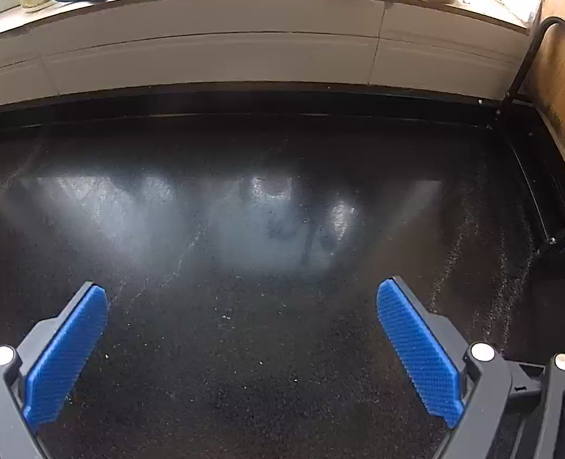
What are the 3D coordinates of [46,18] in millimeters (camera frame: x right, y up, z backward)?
(-285, 253, -274)

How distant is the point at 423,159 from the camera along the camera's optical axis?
402 mm

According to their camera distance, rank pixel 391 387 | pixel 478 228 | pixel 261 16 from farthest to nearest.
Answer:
1. pixel 478 228
2. pixel 261 16
3. pixel 391 387

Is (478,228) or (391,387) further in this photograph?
(478,228)

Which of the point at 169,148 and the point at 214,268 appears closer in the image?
the point at 214,268

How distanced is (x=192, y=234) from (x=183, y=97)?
186 mm

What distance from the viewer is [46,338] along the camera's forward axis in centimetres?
7.3

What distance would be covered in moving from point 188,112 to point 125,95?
9.1 cm

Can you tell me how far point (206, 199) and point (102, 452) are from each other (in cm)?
29.1

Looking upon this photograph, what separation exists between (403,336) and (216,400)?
0.739ft

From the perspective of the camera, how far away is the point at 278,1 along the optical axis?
299 millimetres

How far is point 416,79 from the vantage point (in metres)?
0.39

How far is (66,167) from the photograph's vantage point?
37.5 cm

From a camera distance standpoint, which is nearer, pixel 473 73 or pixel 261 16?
pixel 261 16

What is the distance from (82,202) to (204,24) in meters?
0.26

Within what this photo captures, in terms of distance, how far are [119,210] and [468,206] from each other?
41.5 centimetres

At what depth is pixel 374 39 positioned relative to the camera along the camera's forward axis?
1.119 ft

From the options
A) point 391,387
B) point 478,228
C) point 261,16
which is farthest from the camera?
point 478,228

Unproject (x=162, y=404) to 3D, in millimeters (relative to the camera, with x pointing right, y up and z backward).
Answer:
(-102, -161, -261)

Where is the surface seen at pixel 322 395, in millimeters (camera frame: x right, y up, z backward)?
(38, -148, -275)

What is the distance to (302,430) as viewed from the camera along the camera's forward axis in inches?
10.20

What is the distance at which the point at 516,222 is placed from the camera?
36.4cm

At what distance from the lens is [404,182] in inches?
15.08
